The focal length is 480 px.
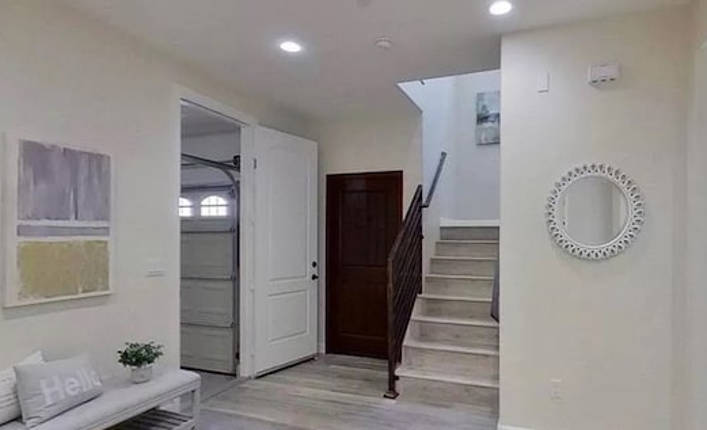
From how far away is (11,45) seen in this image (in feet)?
8.74

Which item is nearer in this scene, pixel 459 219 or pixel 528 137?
pixel 528 137

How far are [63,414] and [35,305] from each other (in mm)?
641

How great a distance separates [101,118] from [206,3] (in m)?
1.03

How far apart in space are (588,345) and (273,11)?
2736 mm

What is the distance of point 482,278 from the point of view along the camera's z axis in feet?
14.7

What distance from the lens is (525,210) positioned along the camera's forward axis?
2958mm

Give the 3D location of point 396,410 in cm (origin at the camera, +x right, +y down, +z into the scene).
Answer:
(33, 148, 357)

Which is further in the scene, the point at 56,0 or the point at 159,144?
the point at 159,144

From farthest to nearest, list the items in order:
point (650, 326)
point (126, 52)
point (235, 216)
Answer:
point (235, 216) → point (126, 52) → point (650, 326)

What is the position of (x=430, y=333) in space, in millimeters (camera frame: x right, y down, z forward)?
(694, 1054, 4212)

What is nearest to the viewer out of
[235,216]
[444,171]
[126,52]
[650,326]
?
[650,326]

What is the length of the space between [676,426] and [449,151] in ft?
13.3

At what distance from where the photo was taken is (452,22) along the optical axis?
2920mm

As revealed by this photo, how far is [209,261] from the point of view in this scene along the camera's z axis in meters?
4.97

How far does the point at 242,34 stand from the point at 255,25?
19 cm

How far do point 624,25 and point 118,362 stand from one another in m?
3.80

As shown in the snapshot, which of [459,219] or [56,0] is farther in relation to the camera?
[459,219]

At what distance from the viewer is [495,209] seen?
19.7ft

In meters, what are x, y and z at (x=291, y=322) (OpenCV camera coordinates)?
(-0.63, 1.09, 4.89)

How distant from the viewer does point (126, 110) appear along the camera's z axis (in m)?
3.32

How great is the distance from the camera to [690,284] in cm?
253

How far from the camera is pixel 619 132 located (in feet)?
9.00
